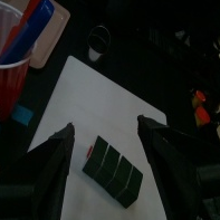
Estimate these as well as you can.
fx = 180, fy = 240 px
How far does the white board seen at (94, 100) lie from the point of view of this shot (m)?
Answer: 0.363 m
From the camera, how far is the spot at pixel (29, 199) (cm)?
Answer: 6.9 cm
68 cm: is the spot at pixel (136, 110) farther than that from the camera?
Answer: No
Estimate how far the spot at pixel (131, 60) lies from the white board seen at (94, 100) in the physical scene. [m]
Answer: 0.180 m
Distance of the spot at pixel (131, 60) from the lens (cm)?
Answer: 49.0 cm
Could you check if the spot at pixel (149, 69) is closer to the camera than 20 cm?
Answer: No
